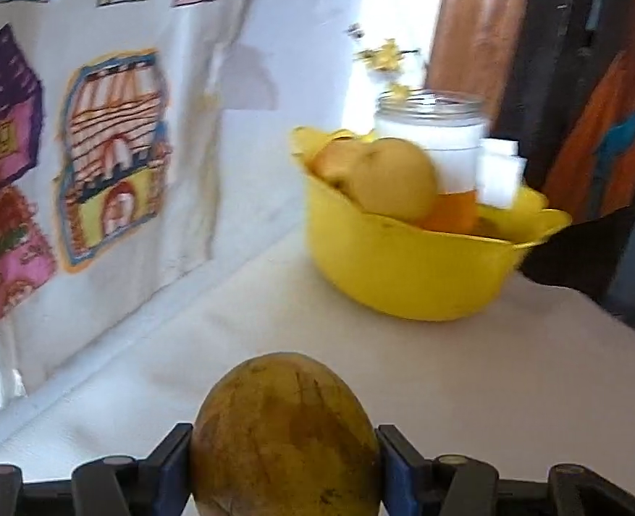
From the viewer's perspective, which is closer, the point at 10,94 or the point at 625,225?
the point at 10,94

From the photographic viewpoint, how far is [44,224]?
22.2 cm

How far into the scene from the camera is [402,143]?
1.045 feet

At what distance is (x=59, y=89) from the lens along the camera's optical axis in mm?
206

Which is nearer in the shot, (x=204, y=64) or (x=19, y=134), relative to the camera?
(x=19, y=134)

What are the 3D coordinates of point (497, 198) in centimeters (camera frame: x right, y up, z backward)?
(14.5, 5.0, -41.9)

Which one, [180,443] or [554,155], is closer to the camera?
[180,443]

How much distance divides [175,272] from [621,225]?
4.032 feet

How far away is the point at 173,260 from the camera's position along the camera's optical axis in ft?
1.101

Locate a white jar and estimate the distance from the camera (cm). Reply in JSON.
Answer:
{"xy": [432, 132], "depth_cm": 34.2}

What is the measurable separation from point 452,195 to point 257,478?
0.289m

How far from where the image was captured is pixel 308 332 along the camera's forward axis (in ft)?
1.213

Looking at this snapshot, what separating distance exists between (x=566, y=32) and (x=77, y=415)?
0.702m

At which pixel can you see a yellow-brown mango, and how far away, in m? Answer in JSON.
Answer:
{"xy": [287, 468], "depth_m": 0.109}

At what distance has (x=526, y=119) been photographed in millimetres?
663

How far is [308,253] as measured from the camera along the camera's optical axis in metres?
0.460

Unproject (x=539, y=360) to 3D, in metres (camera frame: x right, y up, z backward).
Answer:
(0.175, -0.077, -0.392)

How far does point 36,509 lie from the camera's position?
8.0 centimetres

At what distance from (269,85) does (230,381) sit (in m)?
0.291

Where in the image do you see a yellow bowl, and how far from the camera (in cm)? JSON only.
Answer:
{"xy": [403, 269], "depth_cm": 35.5}
